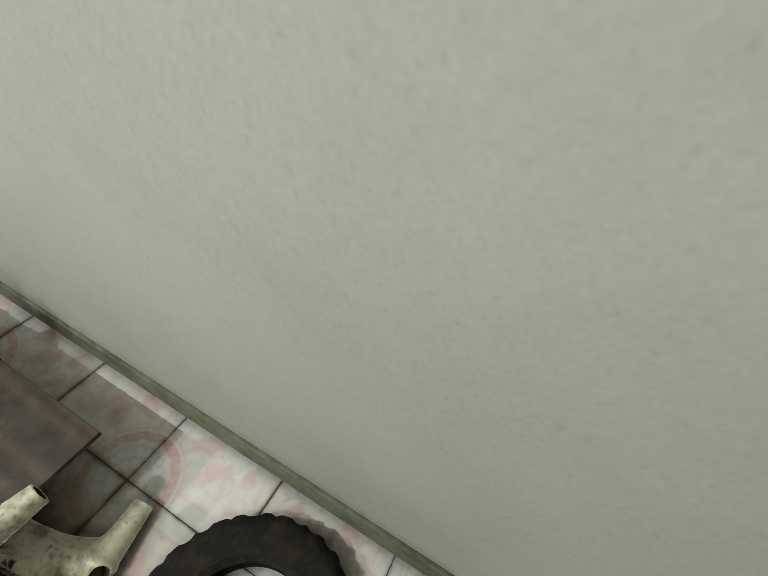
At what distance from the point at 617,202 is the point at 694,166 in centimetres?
3.1

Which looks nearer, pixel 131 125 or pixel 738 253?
pixel 738 253

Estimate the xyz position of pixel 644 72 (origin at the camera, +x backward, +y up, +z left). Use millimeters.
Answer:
(-150, 83, -101)

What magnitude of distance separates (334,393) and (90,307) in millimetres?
628

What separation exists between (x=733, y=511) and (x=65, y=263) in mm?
926

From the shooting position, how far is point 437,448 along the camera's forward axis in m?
0.440

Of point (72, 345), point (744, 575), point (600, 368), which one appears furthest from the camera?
point (72, 345)

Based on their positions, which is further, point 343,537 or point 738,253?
point 343,537

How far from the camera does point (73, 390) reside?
1.005 m

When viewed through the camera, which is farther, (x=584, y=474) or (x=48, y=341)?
(x=48, y=341)

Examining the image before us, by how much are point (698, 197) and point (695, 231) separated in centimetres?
1.7

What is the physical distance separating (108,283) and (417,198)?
2.032 ft

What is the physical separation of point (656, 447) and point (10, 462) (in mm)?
978

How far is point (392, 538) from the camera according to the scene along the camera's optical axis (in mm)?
774

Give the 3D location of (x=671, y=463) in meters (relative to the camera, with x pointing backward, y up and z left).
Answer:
(-0.277, -0.125, -0.204)

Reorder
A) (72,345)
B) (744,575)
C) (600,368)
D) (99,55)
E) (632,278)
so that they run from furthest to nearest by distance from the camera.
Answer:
(72,345)
(744,575)
(99,55)
(600,368)
(632,278)

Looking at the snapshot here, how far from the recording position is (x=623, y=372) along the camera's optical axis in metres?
0.246

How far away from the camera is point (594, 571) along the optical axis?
0.445 metres

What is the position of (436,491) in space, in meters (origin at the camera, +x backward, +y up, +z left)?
(-0.522, -0.273, -0.070)

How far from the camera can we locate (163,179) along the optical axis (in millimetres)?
361

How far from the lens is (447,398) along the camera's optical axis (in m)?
0.364

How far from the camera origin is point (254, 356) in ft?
1.741

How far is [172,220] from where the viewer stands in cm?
40.2
